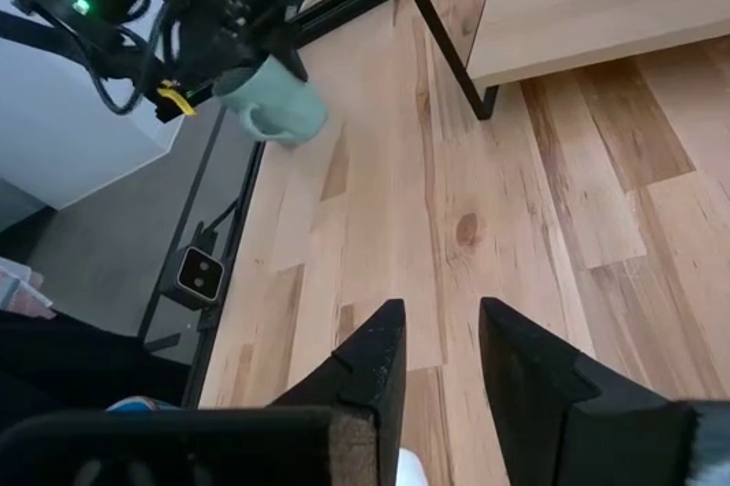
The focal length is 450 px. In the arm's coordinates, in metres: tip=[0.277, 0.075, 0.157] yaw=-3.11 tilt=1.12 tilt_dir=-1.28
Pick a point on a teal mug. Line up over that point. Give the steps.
Teal mug: pixel (272, 101)
Going straight down, the gripper lands at: (581, 464)
Gap right in the image ≈ -0.220 m
Gap up in the image ≈ 0.373 m
Image right, in the arm's axes = (cos(yaw), sin(yaw)) = (cos(-3.11), sin(-3.11)) = (-1.000, -0.032)
Image up, in the arm's axes = (-sin(yaw), cos(yaw)) = (0.032, -1.000)
Move = gap right · image right + gap up · image up = -0.220 · (-1.000, -0.032) + 0.373 · (0.032, -1.000) = (0.232, -0.366) m
New position = tip + move = (0.277, 0.075) + (0.232, -0.366) = (0.509, -0.291) m
Length of the move = √(0.232² + (-0.366)²) = 0.433 m
Lined up before moving (within 0.02 m)? 0.433 ≥ 0.02, so no
